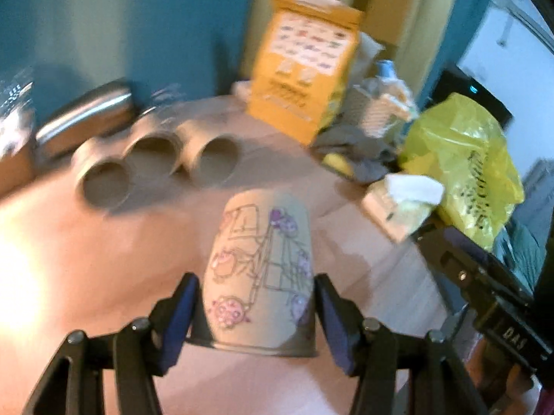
Quick one: is the paper cup under 1.4 inches wide?
Answer: No.
Compare the depth of the orange paper bag and the steel flask; which is closer to the camera? Tell me briefly.
Answer: The steel flask, by the look of it.
Looking at this photo, is the wooden table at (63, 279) or the paper cup farther from where the picture was taken? Tell me briefly.
Answer: The wooden table, I'd say.
Compute the norm of the vector from the paper cup at (261, 271) to the orange paper bag at (301, 75). (Unit: inches) Tell me briefly.
Answer: About 13.6 inches.
